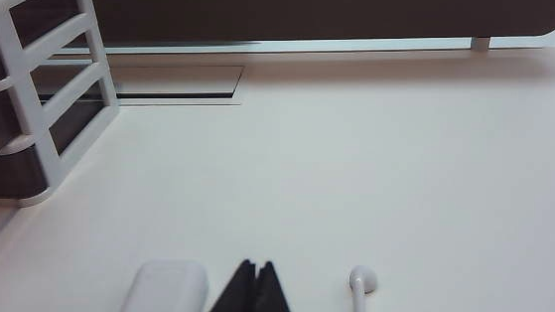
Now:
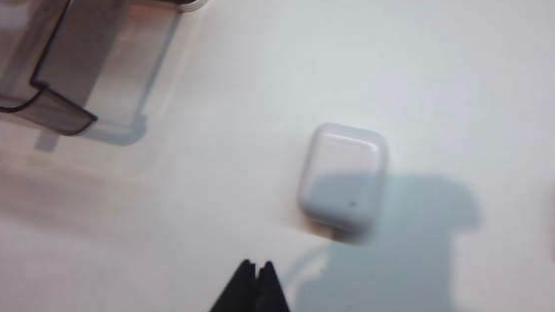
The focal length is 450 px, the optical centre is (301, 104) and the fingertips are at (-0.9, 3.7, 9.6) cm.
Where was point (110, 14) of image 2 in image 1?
out of view
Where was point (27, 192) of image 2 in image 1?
out of view
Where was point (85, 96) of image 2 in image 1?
out of view
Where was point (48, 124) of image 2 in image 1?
out of view
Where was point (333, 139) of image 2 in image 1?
[153, 268]
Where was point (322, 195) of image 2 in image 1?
out of view
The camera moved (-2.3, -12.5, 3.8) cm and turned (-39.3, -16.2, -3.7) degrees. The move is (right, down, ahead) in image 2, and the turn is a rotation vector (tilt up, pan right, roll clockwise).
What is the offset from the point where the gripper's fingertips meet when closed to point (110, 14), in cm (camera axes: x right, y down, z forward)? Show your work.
Same point in image 1: out of view, so can't triangulate
Depth ≈ 25.1 cm
Right of the camera = (x − centre x) × depth / focal length = (110 − 301) × 25.1 / 450 = -10.7 cm
Down from the camera = (y − centre y) × depth / focal length = (14 − 104) × 25.1 / 450 = -5.0 cm
Offset = (right, down, depth) − fingertips = (-10.7, -5.0, 25.1) − (-0.9, 3.7, 9.6) = (-9.8, -8.7, 15.5) cm
Between the fingers? no
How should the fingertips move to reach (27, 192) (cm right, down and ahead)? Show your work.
Same point in image 1: out of view, so can't triangulate
Depth ≈ 29.5 cm
Right of the camera ≈ -17.8 cm
Down from the camera ≈ 5.7 cm
Offset = (right, down, depth) − fingertips = (-17.8, 5.7, 29.5) − (-0.9, 3.7, 9.6) = (-16.9, 2.0, 19.9) cm
Between the fingers? no
